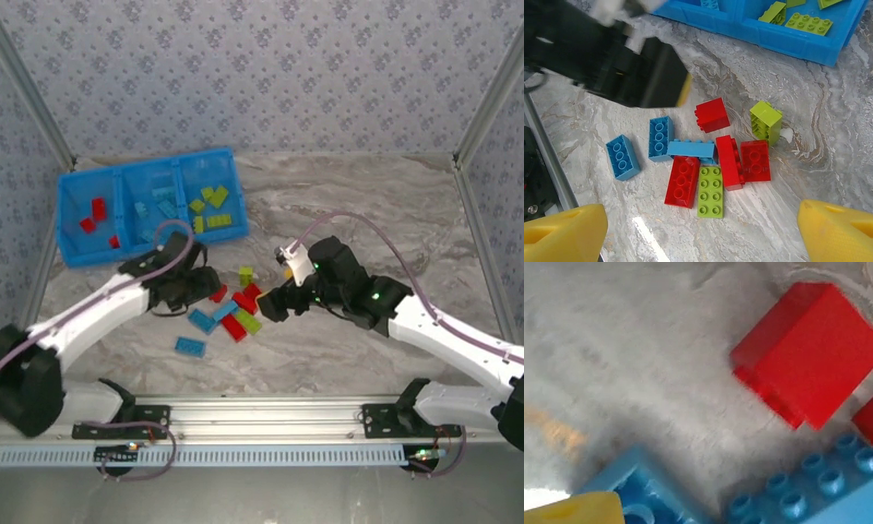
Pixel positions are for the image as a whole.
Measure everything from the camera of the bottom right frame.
The camera sees the light blue brick near 820,512 at a depth of 15.4 cm.
The red brick near 812,349 measures 4.4 cm across.
In the real scene, the light blue brick near 820,512 and the red brick near 812,349 are separated by 5.7 cm, point to point.
